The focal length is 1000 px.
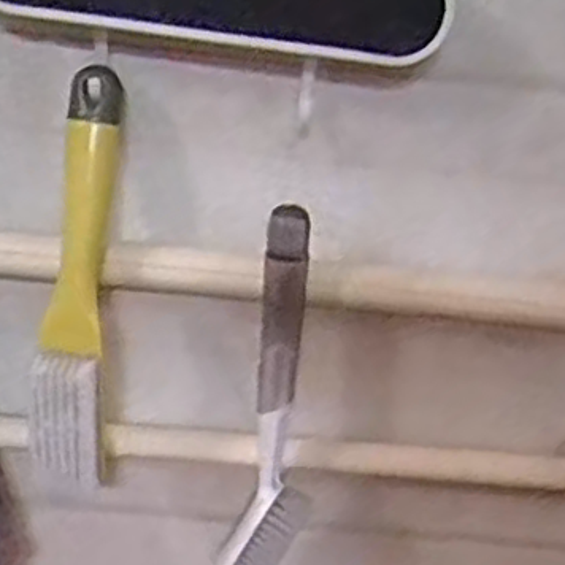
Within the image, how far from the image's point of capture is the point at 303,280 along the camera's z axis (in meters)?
0.53

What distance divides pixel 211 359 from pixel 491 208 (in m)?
0.19

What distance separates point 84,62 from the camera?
0.52 metres

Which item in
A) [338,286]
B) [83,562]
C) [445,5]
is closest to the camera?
[445,5]

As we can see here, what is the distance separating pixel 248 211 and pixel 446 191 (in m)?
0.11

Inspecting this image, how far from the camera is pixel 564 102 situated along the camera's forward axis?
0.54 meters

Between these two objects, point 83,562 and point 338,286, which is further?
point 83,562

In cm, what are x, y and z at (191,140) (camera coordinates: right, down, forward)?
(-4.9, -7.7, 54.9)

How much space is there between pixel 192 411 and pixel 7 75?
223mm

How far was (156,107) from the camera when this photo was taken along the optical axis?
54.4 centimetres

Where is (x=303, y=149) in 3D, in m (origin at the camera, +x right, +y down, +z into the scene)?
(0.012, -0.071, 0.542)

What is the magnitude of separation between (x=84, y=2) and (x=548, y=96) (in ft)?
0.79

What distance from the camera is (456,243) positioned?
0.57 metres

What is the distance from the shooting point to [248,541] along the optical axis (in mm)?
573

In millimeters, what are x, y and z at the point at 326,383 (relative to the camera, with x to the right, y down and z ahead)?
(27, 63, 617)

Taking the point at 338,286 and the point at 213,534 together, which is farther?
the point at 213,534

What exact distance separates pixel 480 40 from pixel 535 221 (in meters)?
0.11

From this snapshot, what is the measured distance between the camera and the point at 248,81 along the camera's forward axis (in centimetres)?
52.9

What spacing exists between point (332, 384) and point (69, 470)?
17.4 centimetres

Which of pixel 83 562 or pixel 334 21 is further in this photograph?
pixel 83 562

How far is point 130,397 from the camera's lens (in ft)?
1.98

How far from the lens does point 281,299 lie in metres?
0.53

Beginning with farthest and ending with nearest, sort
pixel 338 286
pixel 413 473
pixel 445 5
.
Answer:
pixel 413 473 > pixel 338 286 > pixel 445 5
